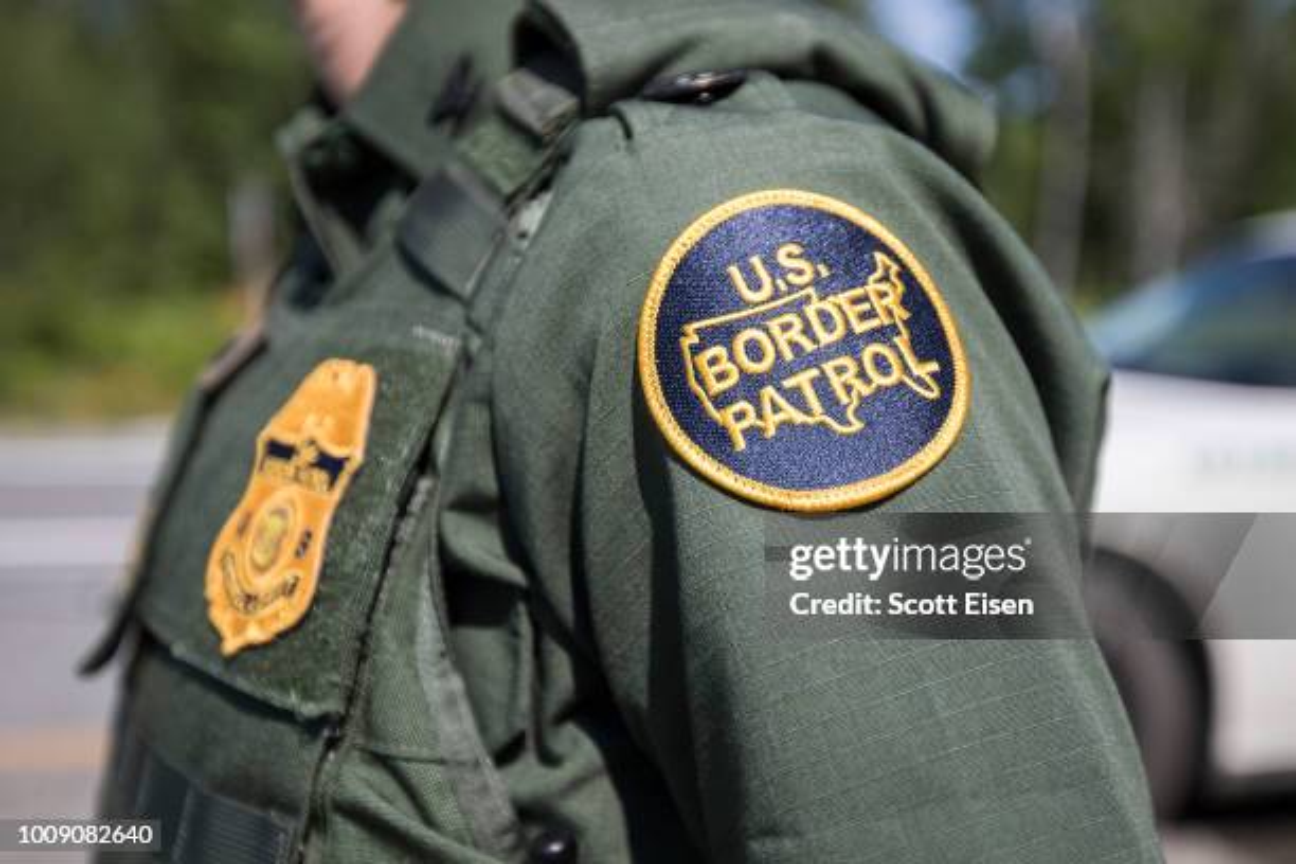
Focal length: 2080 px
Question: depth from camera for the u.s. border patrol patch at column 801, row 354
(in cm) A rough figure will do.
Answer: The u.s. border patrol patch at column 801, row 354 lies at roughly 51 centimetres from the camera.

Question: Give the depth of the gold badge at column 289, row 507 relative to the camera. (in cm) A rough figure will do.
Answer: The range from the camera to the gold badge at column 289, row 507 is 59 centimetres.

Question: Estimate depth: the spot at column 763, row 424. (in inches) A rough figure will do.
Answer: The z-distance from the camera to the spot at column 763, row 424 is 20 inches.

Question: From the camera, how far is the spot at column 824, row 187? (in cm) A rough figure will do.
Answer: Measured from the camera, the spot at column 824, row 187 is 53 centimetres away.

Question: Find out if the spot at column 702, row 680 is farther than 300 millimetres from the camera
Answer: yes

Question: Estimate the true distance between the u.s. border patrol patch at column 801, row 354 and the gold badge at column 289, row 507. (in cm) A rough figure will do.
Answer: In the real scene, the u.s. border patrol patch at column 801, row 354 and the gold badge at column 289, row 507 are separated by 16 centimetres, point to point.

